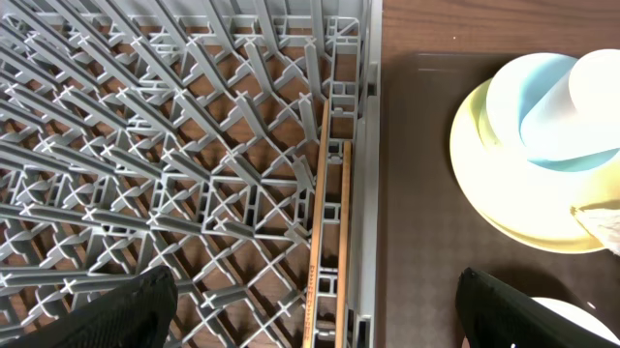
Input: Advance the TCP 200 millimetres along its approach direction: would it remain short of the dish rack at [165, 92]?
Output: Yep.
Input: Is the dish rack at [165, 92] leftwards compared to the claw?
Output: Yep.
